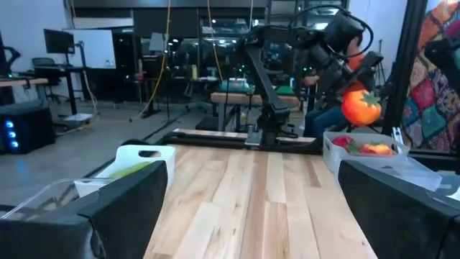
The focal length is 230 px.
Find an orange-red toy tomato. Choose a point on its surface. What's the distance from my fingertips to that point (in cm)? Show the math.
Where the fingertips would meet: at (253, 172), depth ~ 11.0 cm
Orange-red toy tomato: at (361, 108), depth ~ 50.5 cm
Ahead = object depth - fingertip depth = 50.5 - 11.0 = 39.5 cm
Right of the fingertips ~ 27.3 cm
Down from the fingertips ~ -6.9 cm
Total distance = sqrt(ahead**2 + right**2 + down**2) = sqrt(39.5**2 + 27.3**2 + (-6.9)**2) = 48.5 cm
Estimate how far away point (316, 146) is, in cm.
76.3
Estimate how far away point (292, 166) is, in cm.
67.0
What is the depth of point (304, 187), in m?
0.558
